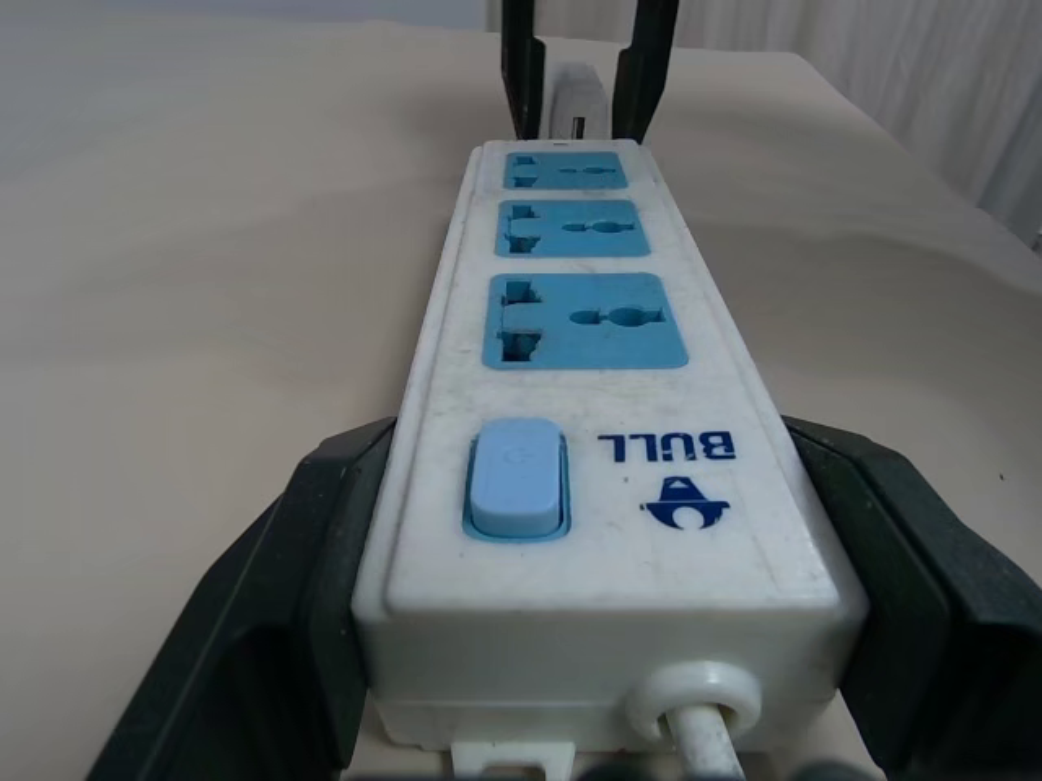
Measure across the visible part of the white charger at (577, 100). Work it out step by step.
Actual size ≈ 2.2 cm
Edges: (549, 100), (609, 100)
Size in the image = 609 − 549 = 60 px
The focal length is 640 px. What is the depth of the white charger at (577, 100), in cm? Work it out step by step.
Distance = focal length × actual size ÷ size in the image = 640 × 2.2 ÷ 60 = 23.5 cm
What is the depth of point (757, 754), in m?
0.088
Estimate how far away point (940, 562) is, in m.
0.061
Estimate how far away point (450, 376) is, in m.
0.101
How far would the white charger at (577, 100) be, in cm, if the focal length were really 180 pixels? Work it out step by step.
Distance = focal length × actual size ÷ size in the image = 180 × 2.2 ÷ 60 = 6.6 cm
